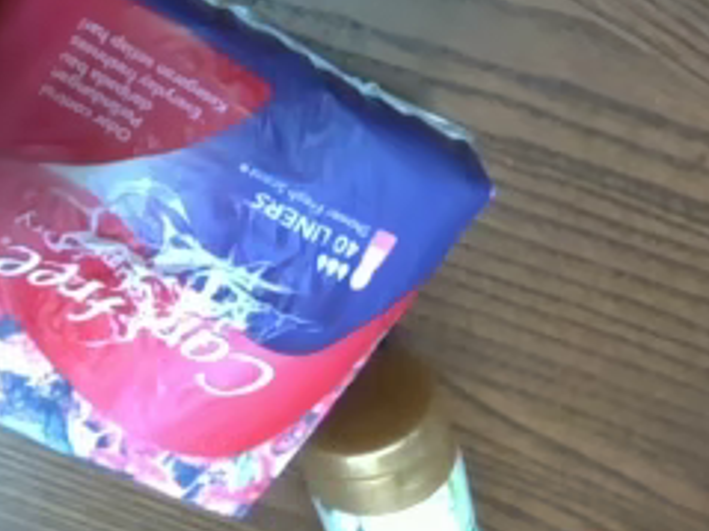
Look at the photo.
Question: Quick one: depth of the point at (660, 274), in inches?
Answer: 13.8

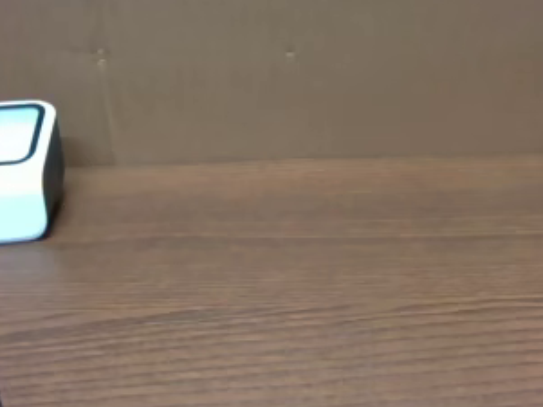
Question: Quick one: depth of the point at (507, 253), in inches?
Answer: 18.2

